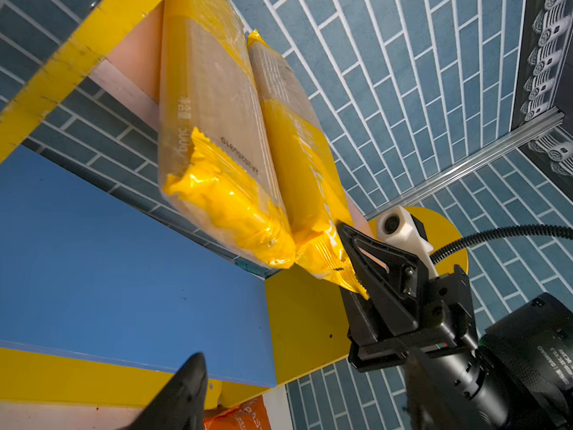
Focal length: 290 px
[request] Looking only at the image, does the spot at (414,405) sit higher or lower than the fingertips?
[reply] lower
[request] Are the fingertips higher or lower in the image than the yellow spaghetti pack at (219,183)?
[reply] lower
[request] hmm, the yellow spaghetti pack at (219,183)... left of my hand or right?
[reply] left
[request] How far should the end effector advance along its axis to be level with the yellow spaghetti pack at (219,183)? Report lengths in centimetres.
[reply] 3.7
